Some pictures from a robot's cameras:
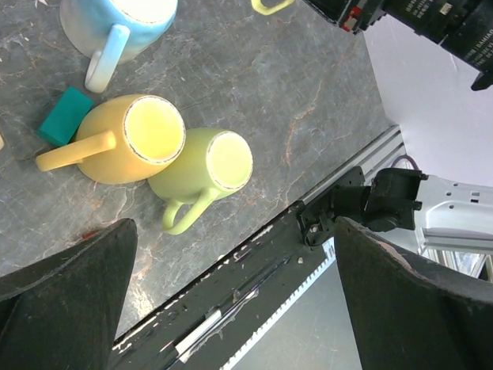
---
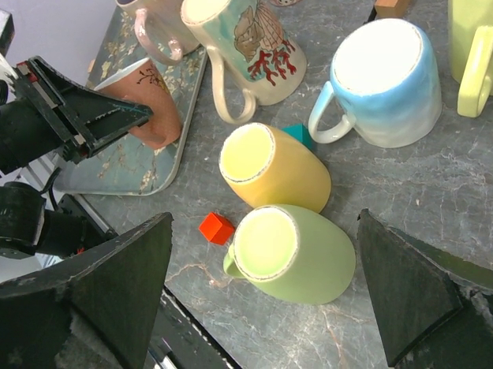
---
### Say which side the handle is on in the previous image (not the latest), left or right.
left

